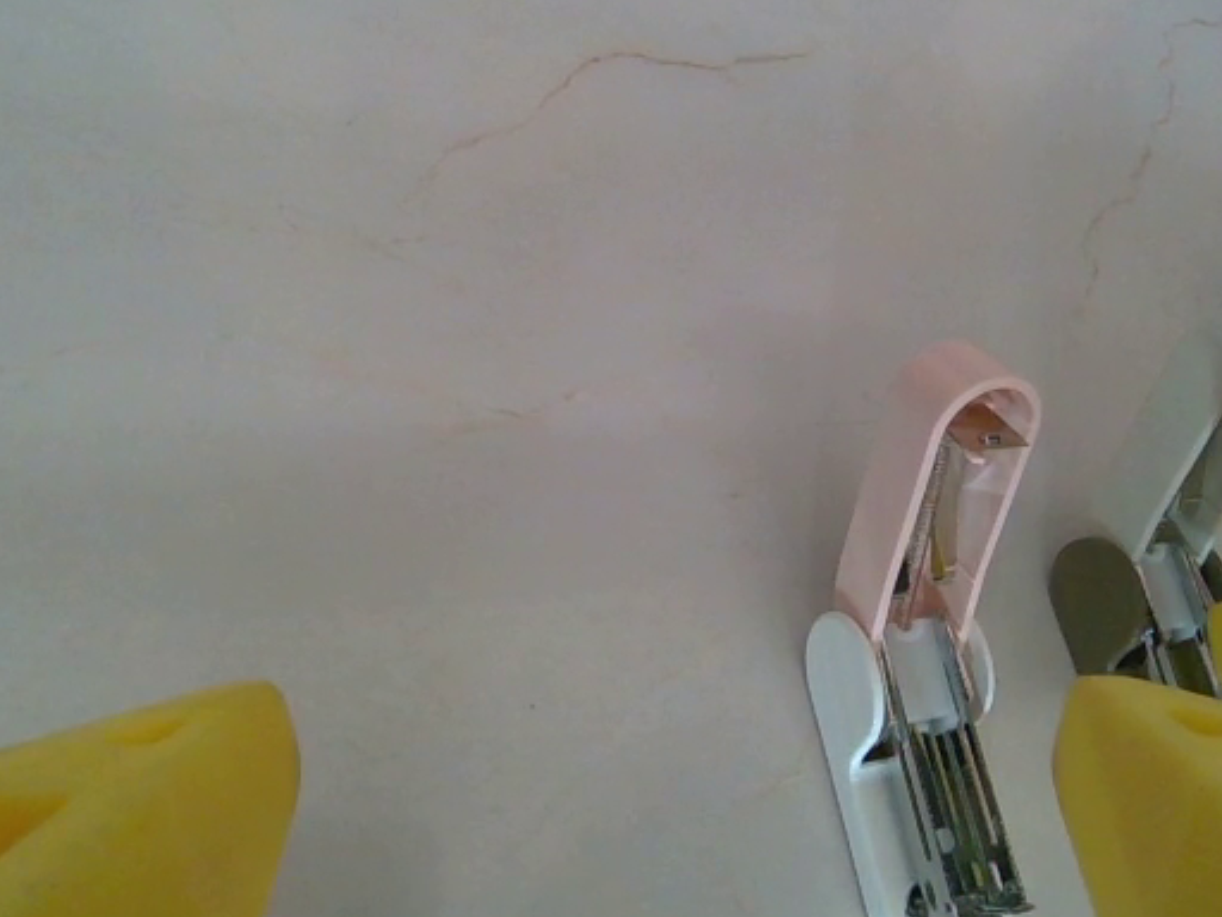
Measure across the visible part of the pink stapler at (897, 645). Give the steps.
Physical span ≈ 3.4 cm
Endpoints: (807, 643), (986, 647)
Span in the image = √((986 − 807)² + (647 − 643)²) = 179 px
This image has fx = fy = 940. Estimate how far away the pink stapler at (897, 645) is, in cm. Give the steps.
Depth = focal length × physical span / span in the image = 940 × 3.4 / 179 = 17.9 cm
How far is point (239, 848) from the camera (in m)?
0.08
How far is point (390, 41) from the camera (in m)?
0.24
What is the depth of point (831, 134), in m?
0.27
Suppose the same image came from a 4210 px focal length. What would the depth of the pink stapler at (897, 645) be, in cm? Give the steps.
Depth = focal length × physical span / span in the image = 4210 × 3.4 / 179 = 80.0 cm
